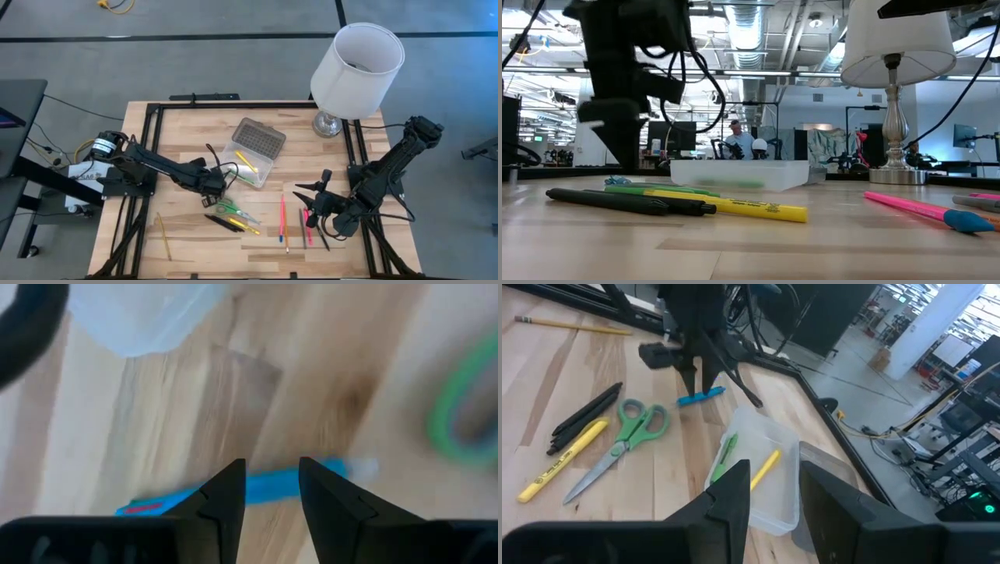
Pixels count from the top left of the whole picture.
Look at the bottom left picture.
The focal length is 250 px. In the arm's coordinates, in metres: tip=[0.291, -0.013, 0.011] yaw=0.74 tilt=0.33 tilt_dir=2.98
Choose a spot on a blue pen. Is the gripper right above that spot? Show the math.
Blue pen: at (272, 485)
Where the gripper would land: (279, 458)
Offset right in the picture ≈ -0.004 m
Offset up in the picture ≈ -0.015 m
Picture right, in the arm's axes = (cos(yaw), sin(yaw)) = (cos(0.74), sin(0.74)) = (0.738, 0.674)
Picture up, in the arm's axes = (-sin(yaw), cos(yaw)) = (-0.674, 0.738)
Move = offset right * picture right + offset up * picture up = -0.004 * (0.738, 0.674) + (-0.015) * (-0.674, 0.738) = (0.007, -0.014) m
Target = tip + move = (0.291, -0.013) + (0.007, -0.014) = (0.298, -0.027) m
Distance to move = sqrt(0.007^2 + (-0.014)^2) = 0.016 m
Lined up (within 0.02 m)? 0.016 < 0.02, so yes
